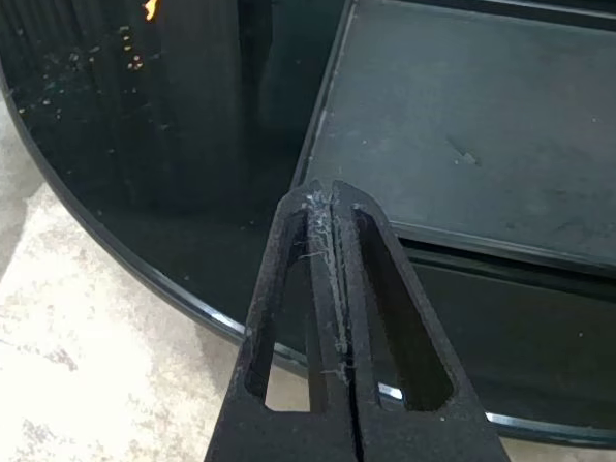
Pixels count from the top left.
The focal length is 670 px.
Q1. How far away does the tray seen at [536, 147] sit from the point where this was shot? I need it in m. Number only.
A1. 0.461

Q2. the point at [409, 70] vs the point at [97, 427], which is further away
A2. point at [97, 427]

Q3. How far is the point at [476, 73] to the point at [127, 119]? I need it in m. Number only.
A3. 0.257

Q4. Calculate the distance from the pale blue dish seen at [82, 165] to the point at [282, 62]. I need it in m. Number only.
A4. not in frame

